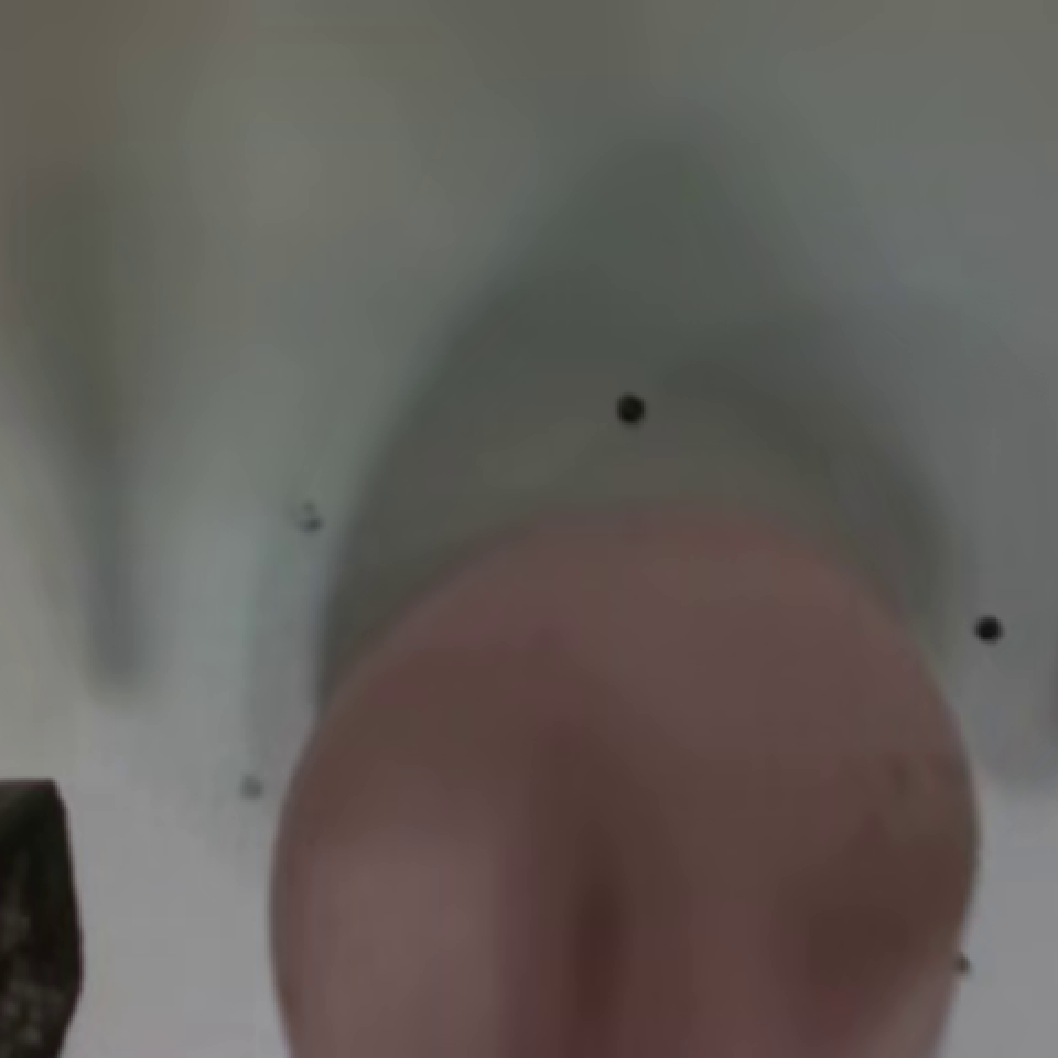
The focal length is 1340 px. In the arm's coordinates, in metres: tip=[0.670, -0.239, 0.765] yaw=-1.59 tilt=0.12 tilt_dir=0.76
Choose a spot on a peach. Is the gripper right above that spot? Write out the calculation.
Peach: at (629, 796)
Going straight down, the gripper lands at: (570, 865)
Offset right in the image ≈ 0.005 m
Offset up in the image ≈ 0.008 m
Image right, in the arm's axes = (cos(yaw), sin(yaw)) = (cos(-1.59), sin(-1.59)) = (-0.019, -1.000)
Image up, in the arm's axes = (-sin(yaw), cos(yaw)) = (1.000, -0.019)
Move = offset right × image right + offset up × image up = 0.005 × (-0.019, -1.000) + 0.008 × (1.000, -0.019) = (0.008, -0.005) m
Goal = tip + move = (0.670, -0.239) + (0.008, -0.005) = (0.678, -0.244) m
Length of the move = √(0.008² + (-0.005)²) = 0.009 m
Lined up (within 0.02 m)? 0.009 < 0.02, so yes
